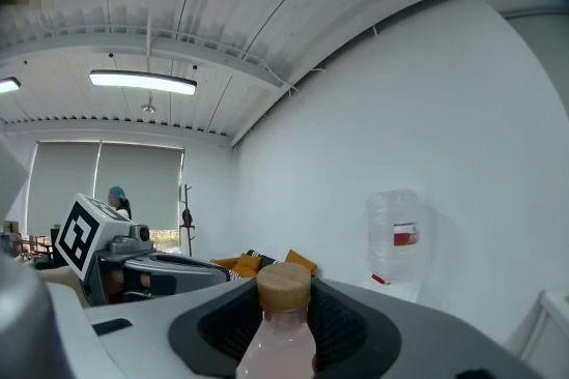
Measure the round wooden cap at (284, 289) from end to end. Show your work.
Actual size ≈ 2.5 cm
Endpoints: (282, 263), (287, 311)
Size in pixels = sqrt((287 - 282)^2 + (311 - 263)^2) = 48 px
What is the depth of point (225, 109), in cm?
221.9
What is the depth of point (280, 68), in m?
1.521
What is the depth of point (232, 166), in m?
3.247
